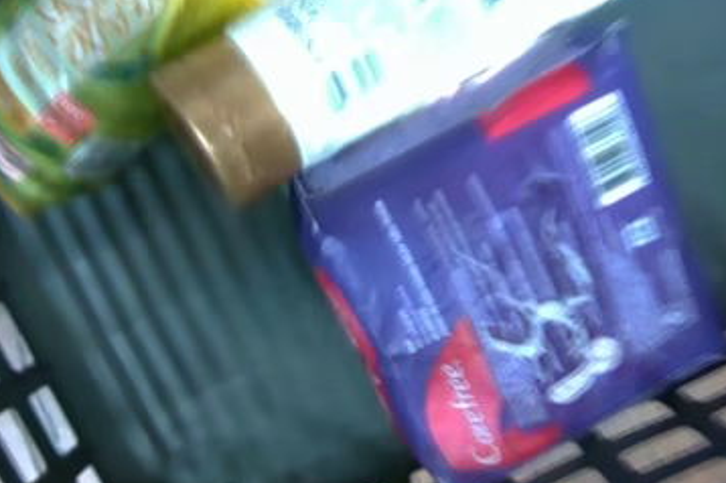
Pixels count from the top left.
[request] After a 90-degree counterclockwise rotation of the image, is the green packet @ column 39, row 96 positioned below or above the purple pack @ column 514, row 281?
[reply] below
[request] Suppose the picture is mirrored top-to-bottom. Is the green packet @ column 39, row 96 then to the left or right of the purple pack @ column 514, row 281?
[reply] left
